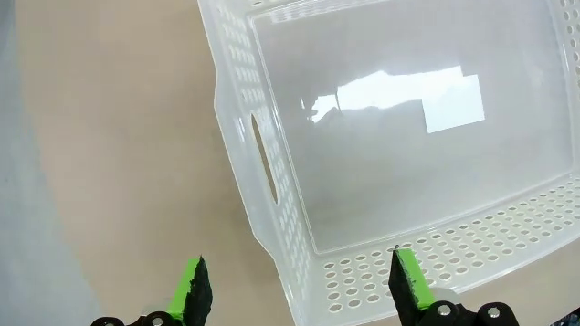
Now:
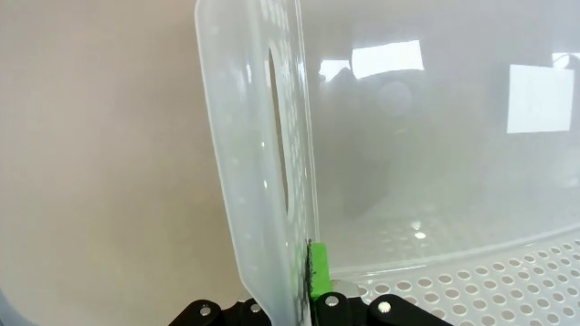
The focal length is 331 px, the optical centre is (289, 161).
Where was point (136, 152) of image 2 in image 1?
[445, 180]
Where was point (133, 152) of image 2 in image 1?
[443, 180]
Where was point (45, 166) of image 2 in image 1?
[327, 225]
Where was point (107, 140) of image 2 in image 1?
[418, 176]
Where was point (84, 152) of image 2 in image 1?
[390, 194]
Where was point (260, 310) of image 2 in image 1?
on the gripper
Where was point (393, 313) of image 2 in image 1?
on the gripper
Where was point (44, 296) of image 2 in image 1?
out of view
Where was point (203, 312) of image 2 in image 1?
on the gripper
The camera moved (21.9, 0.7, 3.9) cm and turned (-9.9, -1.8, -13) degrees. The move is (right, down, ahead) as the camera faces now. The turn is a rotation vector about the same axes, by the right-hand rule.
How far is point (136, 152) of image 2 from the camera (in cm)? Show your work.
In image 1: (445, 180)
Lens distortion: too large to triangulate
Depth ≈ 19.1 cm
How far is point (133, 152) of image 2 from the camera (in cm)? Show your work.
In image 1: (443, 180)
Lens distortion: too large to triangulate
Depth ≈ 19.1 cm
